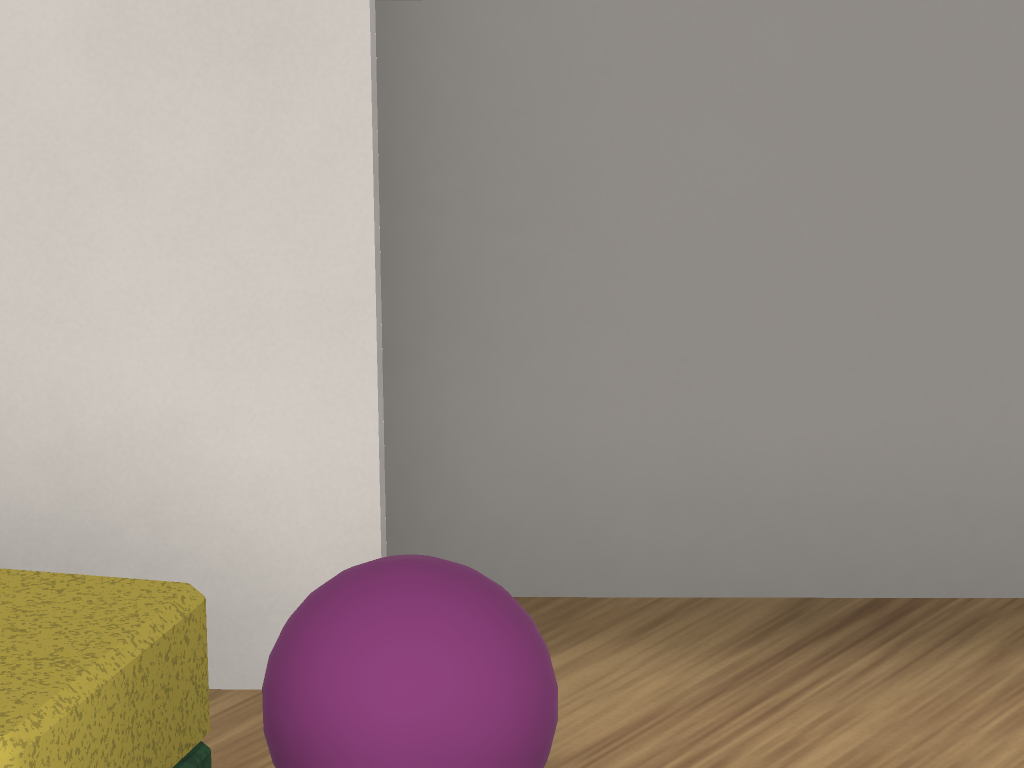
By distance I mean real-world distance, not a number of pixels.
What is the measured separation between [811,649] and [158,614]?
0.122 m

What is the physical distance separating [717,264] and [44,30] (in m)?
0.108

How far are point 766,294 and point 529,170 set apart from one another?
0.041 meters

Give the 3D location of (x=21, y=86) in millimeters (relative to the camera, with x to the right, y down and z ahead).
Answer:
(-73, -44, 485)

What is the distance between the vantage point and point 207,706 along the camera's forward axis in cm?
46.3

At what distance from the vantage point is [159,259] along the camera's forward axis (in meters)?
0.490

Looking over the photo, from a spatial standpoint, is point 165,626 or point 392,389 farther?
point 392,389

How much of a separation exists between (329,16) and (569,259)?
0.055 meters

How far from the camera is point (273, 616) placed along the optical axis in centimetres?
50.3

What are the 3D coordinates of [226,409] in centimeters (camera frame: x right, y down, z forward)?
(-4.3, 0.4, 49.5)

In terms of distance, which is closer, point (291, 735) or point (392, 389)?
point (291, 735)

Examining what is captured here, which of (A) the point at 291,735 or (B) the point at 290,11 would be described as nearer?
(A) the point at 291,735

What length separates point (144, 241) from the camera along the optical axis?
0.490 metres

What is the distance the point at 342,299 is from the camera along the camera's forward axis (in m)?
0.491

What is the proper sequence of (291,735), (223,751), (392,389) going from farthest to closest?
(392,389), (223,751), (291,735)

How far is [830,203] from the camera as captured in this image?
501 mm

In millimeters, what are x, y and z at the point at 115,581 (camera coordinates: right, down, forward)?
(-56, 28, 462)

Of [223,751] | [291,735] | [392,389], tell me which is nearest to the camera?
[291,735]

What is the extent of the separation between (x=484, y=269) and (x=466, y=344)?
0.012 m

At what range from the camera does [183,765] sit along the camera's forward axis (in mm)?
457

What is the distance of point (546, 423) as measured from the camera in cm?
51.1

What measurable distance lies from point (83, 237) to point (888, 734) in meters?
0.141

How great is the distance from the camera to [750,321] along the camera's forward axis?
1.660 ft
